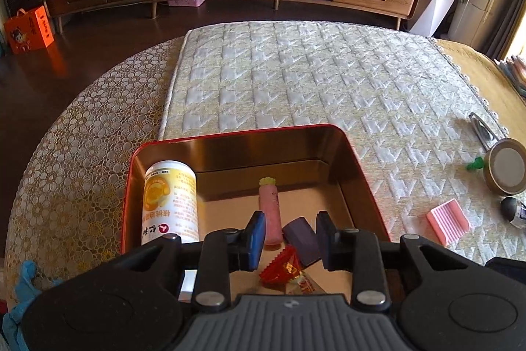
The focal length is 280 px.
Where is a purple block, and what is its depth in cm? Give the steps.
Position in the image: (301, 239)
Edge pixels: (289, 222), (316, 262)
Apparent size = sqrt((316 - 289)^2 + (262 - 222)^2) = 48 px
Real size ≈ 4.0 cm
Depth = focal length * real size / apparent size = 280 * 4.0 / 48 = 23.3 cm
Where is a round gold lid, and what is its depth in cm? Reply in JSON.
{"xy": [508, 167], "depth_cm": 27.8}
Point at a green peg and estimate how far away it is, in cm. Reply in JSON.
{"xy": [474, 164], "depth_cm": 30.5}
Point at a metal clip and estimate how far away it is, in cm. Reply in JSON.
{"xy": [481, 127], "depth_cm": 35.2}
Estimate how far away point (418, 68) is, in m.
0.44
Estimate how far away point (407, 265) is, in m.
0.08
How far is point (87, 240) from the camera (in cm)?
20.6
